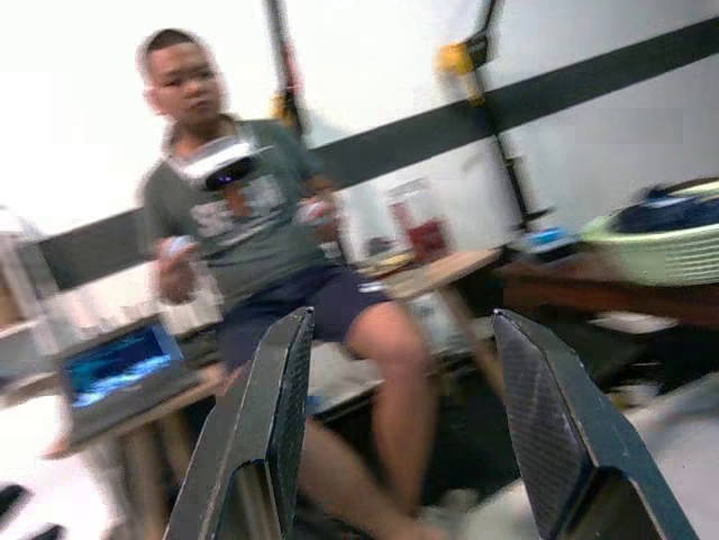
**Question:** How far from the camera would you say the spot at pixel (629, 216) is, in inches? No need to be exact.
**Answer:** 28 inches.

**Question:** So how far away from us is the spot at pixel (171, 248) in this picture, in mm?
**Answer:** 851 millimeters.

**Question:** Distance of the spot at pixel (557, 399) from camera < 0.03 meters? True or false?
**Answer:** False.

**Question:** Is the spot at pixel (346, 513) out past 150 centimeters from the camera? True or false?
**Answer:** False.

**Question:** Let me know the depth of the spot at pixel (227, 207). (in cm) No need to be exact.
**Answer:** 104 centimeters.

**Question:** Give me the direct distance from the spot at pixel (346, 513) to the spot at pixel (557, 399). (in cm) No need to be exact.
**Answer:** 90 centimeters.

